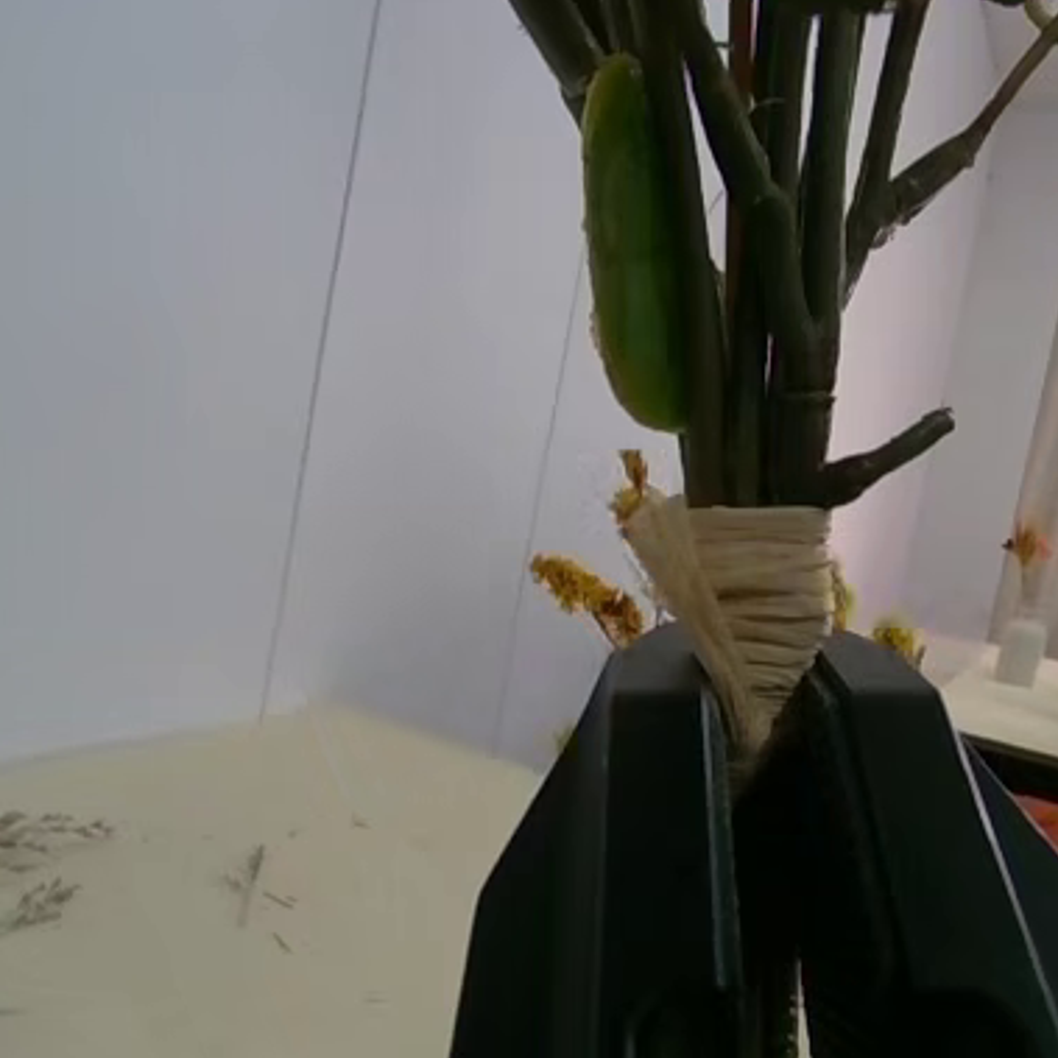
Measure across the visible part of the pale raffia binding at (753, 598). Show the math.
True span ≈ 1.2 cm
Opposite edges: (687, 631), (830, 562)
Span in pixels = sqrt((830 - 687)^2 + (631 - 562)^2) = 159 px
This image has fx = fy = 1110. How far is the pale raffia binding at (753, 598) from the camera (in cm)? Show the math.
Distance = focal length * true span / span in pixels = 1110 * 1.2 / 159 = 8.4 cm
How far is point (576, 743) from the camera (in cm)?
7.6
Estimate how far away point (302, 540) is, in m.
0.735
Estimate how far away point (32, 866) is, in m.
0.478
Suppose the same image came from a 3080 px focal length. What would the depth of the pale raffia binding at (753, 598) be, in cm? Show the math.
Distance = focal length * true span / span in pixels = 3080 * 1.2 / 159 = 23.2 cm
